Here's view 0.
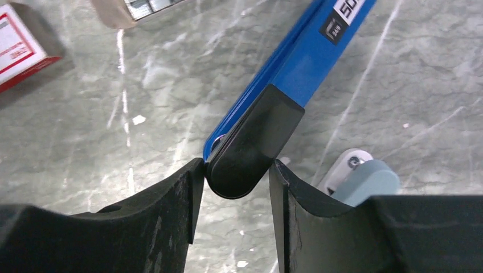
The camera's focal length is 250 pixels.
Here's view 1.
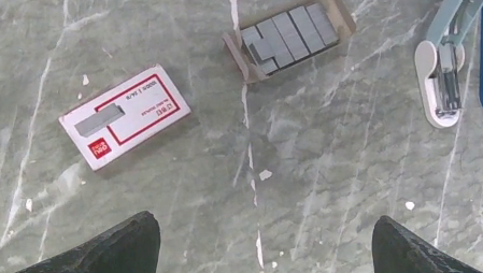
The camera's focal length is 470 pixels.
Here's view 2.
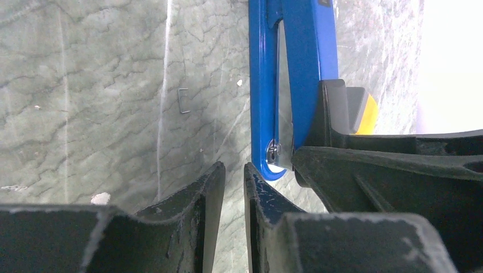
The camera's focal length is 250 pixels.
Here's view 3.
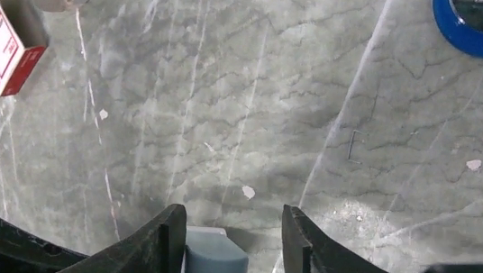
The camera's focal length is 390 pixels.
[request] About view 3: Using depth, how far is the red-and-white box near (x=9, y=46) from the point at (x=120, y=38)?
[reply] about 9.7 centimetres
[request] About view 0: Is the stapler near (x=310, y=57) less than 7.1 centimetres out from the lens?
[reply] no
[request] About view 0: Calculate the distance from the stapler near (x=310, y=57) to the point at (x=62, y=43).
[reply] about 16.5 centimetres
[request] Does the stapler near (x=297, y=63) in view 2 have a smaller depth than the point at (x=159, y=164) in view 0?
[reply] yes
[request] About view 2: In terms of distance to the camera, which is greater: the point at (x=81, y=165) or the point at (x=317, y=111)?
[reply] the point at (x=317, y=111)
